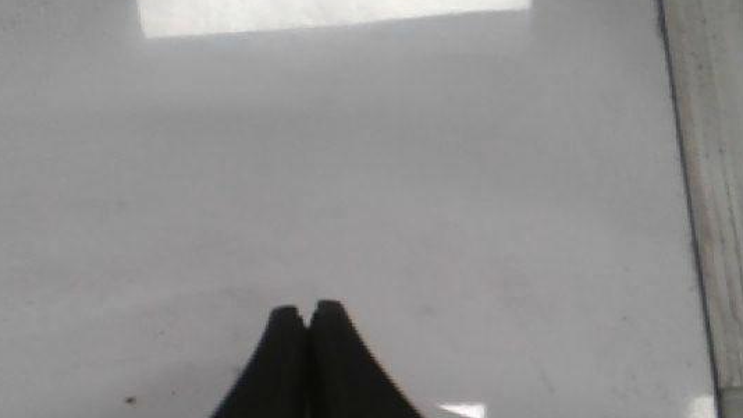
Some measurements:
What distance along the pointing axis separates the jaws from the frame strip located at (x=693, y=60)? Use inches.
2.2
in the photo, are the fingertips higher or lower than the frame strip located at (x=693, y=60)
lower
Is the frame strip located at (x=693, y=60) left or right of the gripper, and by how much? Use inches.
right by 3.5
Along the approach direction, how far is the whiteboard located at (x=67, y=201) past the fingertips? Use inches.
1.8
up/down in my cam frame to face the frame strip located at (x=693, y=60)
up
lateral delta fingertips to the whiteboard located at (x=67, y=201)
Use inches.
left by 2.2
